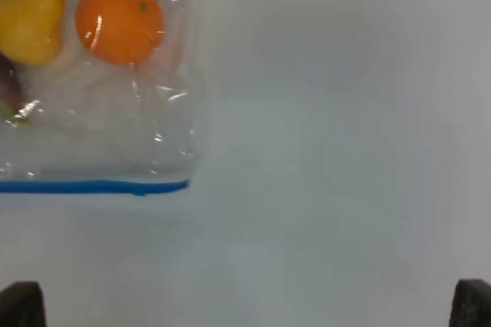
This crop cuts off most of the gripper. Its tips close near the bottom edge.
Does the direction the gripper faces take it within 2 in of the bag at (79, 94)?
no

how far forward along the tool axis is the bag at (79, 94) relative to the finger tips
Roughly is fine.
Around 40 cm forward.

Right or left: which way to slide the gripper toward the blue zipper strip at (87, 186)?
Left, as far as I can tell.

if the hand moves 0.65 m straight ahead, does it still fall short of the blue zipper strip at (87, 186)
no

